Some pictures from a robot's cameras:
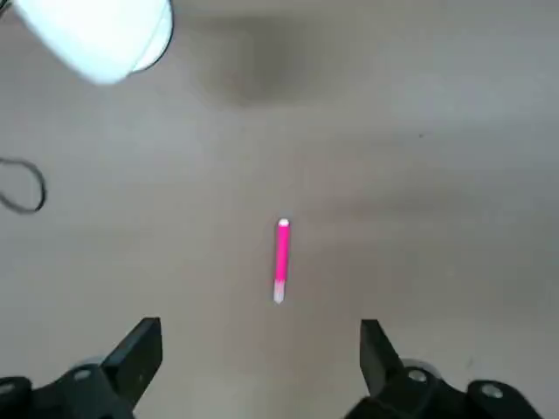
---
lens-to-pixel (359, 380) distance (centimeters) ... 58
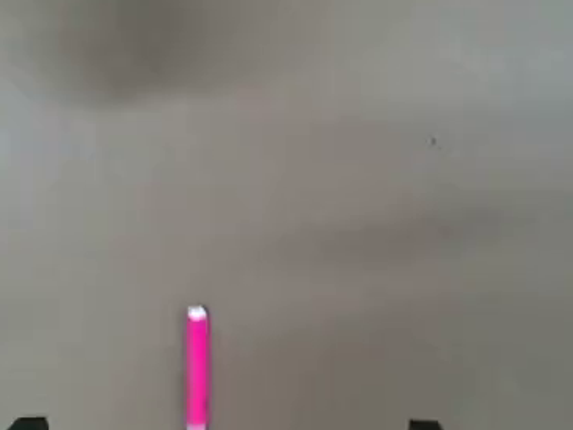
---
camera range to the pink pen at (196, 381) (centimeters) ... 49
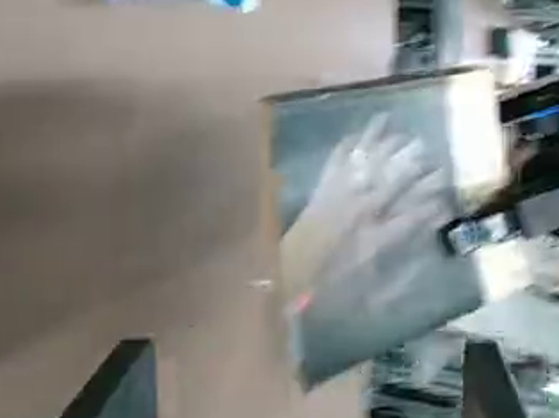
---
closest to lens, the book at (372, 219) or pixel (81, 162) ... book at (372, 219)
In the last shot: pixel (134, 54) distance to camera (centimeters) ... 59
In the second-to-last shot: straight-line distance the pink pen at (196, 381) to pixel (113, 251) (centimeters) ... 12
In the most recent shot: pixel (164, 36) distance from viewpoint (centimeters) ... 62
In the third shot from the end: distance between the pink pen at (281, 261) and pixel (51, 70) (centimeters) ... 42
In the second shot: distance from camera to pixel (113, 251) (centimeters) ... 47
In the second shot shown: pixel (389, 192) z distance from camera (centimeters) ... 50
